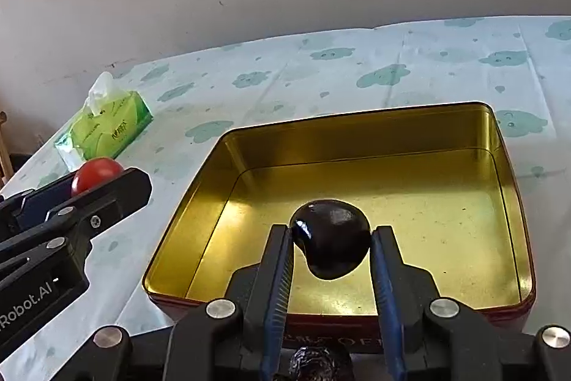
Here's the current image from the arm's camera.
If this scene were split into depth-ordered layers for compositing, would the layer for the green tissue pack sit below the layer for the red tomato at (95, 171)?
yes
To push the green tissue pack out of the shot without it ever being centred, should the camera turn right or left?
right
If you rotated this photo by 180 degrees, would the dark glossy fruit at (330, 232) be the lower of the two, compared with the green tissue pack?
no
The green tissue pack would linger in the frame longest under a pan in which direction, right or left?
left
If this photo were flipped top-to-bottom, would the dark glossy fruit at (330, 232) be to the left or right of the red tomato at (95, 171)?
right
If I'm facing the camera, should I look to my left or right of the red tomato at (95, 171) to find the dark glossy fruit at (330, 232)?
left
